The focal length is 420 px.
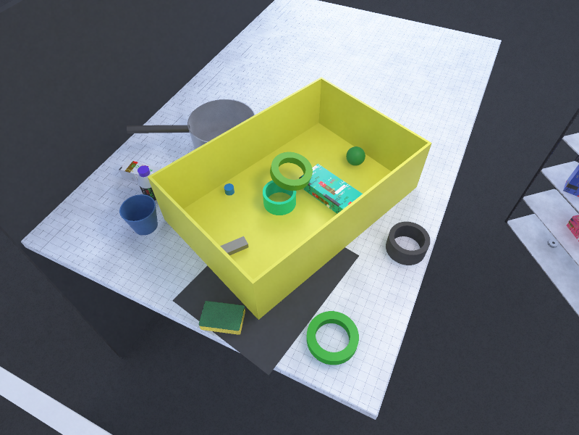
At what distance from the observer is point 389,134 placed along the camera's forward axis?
1.176 meters

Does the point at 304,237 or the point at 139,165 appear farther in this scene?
the point at 139,165

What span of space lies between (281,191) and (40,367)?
1.365m

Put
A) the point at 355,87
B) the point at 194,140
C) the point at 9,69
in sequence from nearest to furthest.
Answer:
the point at 9,69, the point at 194,140, the point at 355,87

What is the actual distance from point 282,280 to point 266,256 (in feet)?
0.505

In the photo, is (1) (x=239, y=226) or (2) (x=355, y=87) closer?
(1) (x=239, y=226)

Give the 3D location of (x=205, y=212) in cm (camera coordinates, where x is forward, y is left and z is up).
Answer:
(116.8, 23.2, 1.5)

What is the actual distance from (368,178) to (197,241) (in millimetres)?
536

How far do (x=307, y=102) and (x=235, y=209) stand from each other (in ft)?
1.329

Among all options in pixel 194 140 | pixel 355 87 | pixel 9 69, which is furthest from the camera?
pixel 355 87

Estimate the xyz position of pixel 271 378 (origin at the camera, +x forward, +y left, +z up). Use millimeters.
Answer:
(1737, 76, -663)

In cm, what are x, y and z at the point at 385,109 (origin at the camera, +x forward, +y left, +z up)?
(144.1, -32.8, 37.0)

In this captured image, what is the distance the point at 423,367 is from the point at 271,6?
1.695 meters

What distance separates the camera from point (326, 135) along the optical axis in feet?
4.448

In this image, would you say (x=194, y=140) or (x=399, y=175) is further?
(x=194, y=140)

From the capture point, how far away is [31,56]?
97.0 centimetres

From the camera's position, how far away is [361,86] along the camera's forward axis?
1.520 meters

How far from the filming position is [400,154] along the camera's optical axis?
118.7 centimetres

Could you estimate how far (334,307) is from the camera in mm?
993

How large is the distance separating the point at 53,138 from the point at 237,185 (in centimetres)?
49.4

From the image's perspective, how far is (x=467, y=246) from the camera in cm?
212.6

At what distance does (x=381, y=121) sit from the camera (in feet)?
3.851

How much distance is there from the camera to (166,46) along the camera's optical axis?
1375 millimetres
